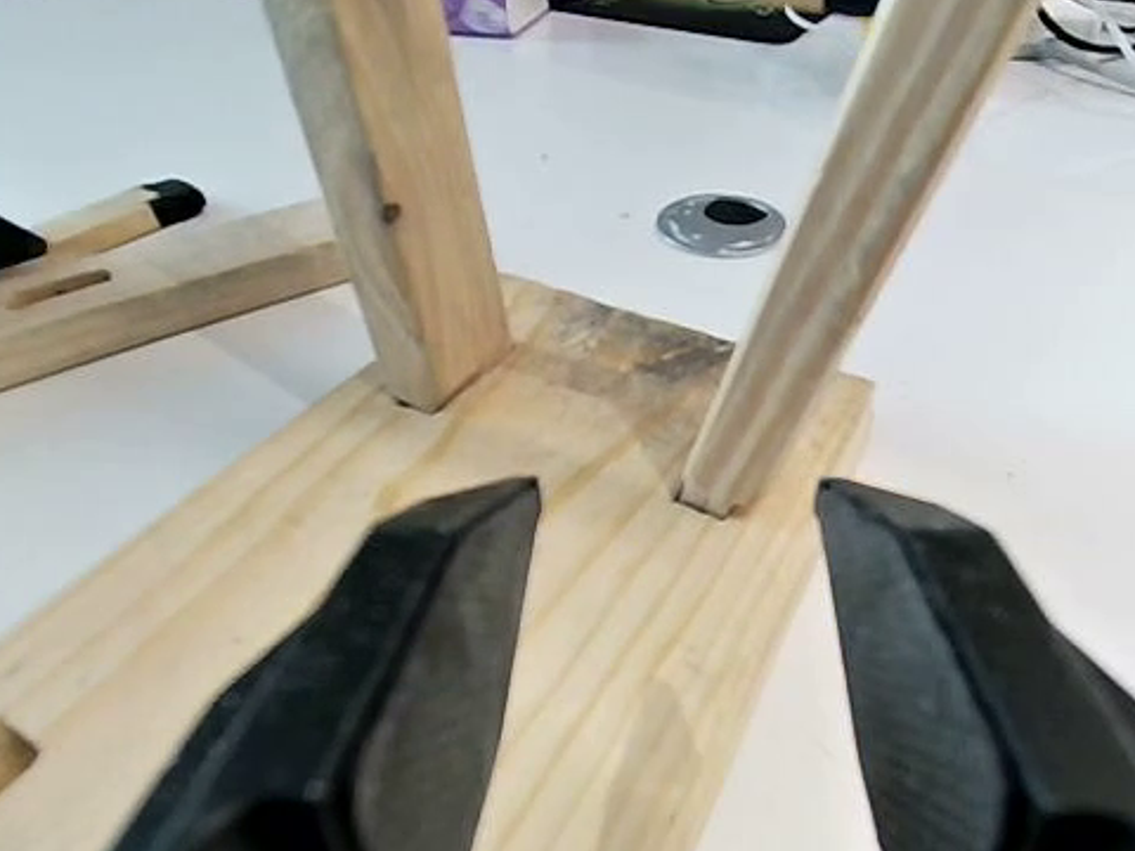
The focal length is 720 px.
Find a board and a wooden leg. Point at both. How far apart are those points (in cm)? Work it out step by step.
Board: at (660, 603), depth ≈ 15.0 cm
Wooden leg: at (360, 34), depth ≈ 14.3 cm
Offset across the image ≈ 13.0 cm
Depth offset = 15.0 − 14.3 = 0.7 cm
Straight-line distance = √(offset across the image² + depth offset²) = √(13.0² + 0.7²) = 13.0 cm
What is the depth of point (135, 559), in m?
0.156
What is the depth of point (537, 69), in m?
0.486
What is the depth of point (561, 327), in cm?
22.2
